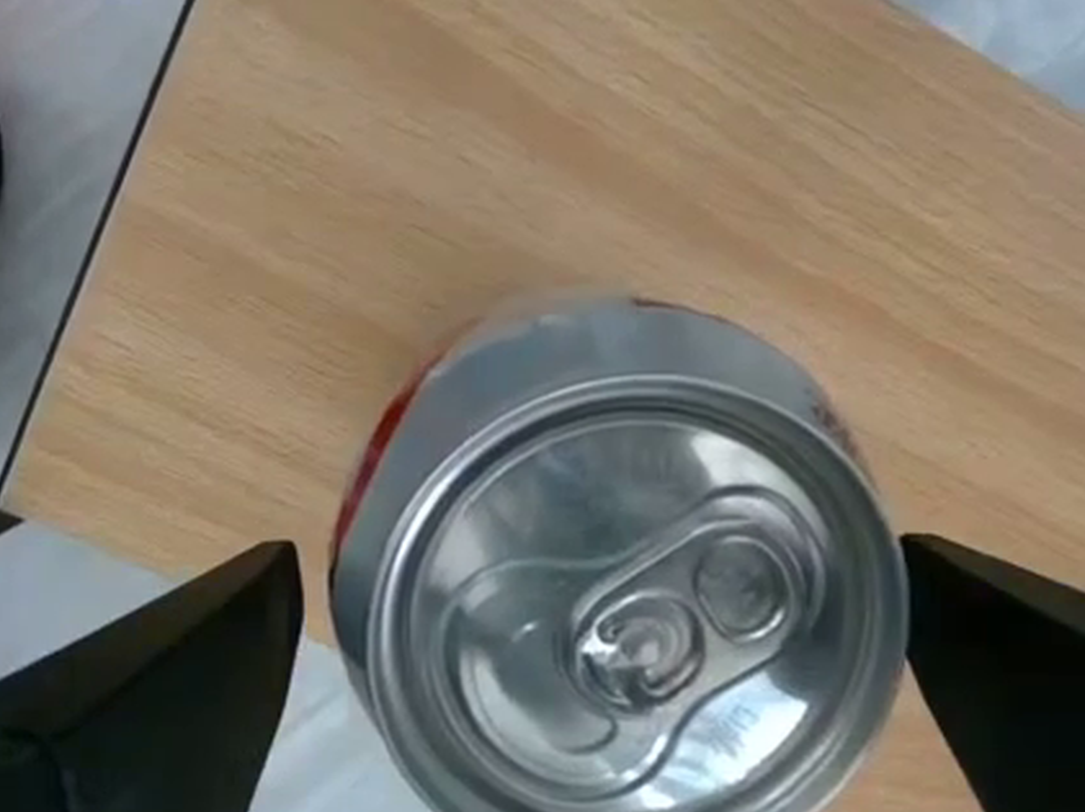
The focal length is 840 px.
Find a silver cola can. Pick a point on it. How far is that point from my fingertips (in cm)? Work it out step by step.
Where the fingertips would meet: at (594, 593), depth ~ 10.9 cm
Silver cola can: at (619, 581), depth ~ 9.0 cm
Ahead = object depth - fingertip depth = 9.0 - 10.9 = -1.9 cm
Right of the fingertips ~ 0.1 cm
Down from the fingertips ~ -0.5 cm
Distance = sqrt(ahead**2 + right**2 + down**2) = sqrt((-1.9)**2 + 0.1**2 + (-0.5)**2) = 2.0 cm
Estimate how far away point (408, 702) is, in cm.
9.2
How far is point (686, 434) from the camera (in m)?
0.088
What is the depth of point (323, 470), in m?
0.197
